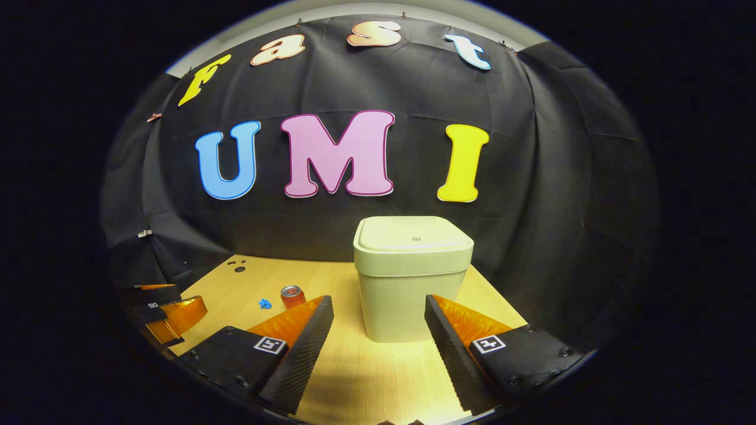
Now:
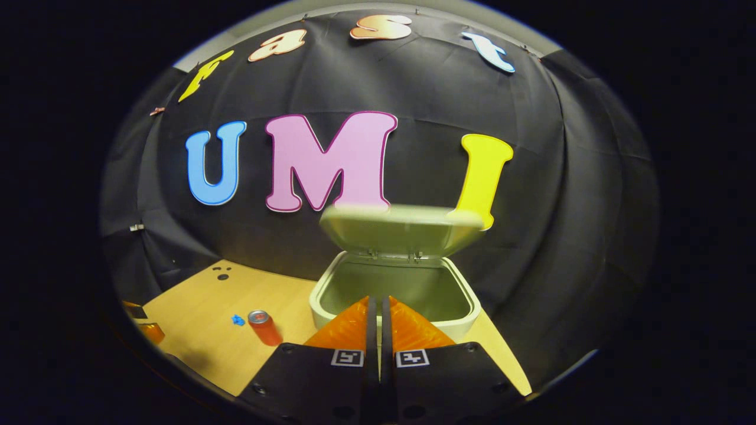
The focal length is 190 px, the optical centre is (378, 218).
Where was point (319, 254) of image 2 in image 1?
[334, 234]
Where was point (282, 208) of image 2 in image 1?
[299, 194]
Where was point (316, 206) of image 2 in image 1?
[331, 190]
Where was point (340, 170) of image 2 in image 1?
[350, 158]
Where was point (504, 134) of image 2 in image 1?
[481, 123]
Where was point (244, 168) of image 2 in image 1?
[260, 163]
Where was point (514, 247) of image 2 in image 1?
[499, 216]
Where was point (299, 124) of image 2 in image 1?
[312, 122]
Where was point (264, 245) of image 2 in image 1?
[281, 232]
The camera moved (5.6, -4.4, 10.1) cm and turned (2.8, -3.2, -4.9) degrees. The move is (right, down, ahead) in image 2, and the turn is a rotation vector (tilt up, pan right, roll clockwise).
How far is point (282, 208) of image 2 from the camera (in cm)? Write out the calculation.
Same point in image 1: (299, 194)
Lens distortion: too large to triangulate
Depth by eye: about 47.5 cm
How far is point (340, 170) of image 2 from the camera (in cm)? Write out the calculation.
Same point in image 1: (350, 158)
Lens distortion: too large to triangulate
Depth by eye: about 43.2 cm
